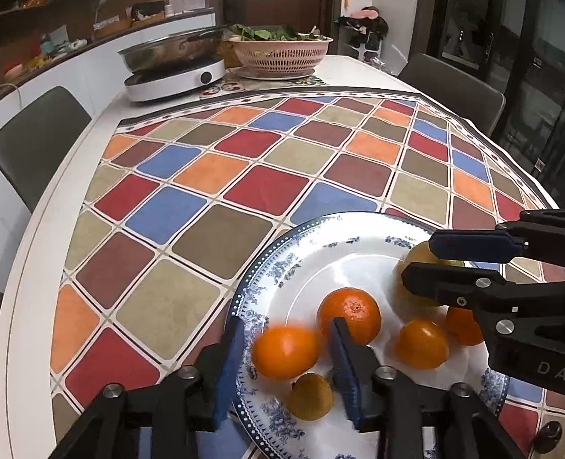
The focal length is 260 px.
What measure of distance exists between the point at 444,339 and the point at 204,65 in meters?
0.601

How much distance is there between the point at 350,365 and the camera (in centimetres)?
7.9

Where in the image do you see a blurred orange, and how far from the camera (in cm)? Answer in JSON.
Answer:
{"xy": [285, 351], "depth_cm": 9.9}

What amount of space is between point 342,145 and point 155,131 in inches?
11.70

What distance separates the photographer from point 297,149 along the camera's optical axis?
322 millimetres

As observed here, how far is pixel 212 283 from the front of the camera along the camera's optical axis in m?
0.192

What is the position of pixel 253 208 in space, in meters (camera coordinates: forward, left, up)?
(0.248, 0.027, 0.020)

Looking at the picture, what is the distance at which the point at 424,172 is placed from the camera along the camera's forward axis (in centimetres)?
29.9

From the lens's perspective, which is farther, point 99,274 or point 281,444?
point 99,274

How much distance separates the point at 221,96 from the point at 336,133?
272 mm

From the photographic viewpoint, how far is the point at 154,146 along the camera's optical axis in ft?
1.132

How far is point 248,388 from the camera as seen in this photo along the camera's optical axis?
0.130m

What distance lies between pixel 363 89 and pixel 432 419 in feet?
2.075

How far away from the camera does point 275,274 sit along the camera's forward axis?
185 mm

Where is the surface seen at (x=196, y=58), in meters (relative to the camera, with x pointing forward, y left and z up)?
(0.459, 0.183, 0.376)

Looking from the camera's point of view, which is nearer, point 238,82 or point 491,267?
point 491,267

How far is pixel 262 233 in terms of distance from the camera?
226 mm

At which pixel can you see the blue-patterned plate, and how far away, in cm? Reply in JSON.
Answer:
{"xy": [256, 283], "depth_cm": 17.8}

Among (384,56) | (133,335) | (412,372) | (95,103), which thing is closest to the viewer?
(412,372)
